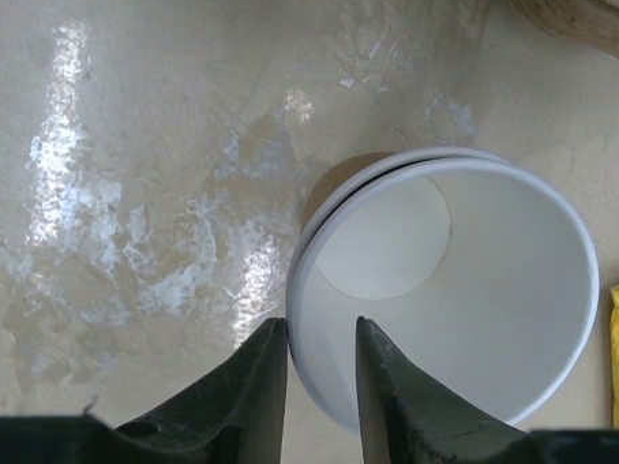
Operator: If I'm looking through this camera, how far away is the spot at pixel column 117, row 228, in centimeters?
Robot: 23.7 centimeters
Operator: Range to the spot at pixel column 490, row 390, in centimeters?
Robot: 17.2 centimeters
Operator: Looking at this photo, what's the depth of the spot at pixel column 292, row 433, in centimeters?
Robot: 27.3 centimeters
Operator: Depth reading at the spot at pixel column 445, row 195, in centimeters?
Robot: 22.2 centimeters
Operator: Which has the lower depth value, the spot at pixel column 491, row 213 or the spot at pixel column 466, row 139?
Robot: the spot at pixel column 491, row 213
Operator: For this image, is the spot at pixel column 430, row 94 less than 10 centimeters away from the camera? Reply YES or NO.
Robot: NO
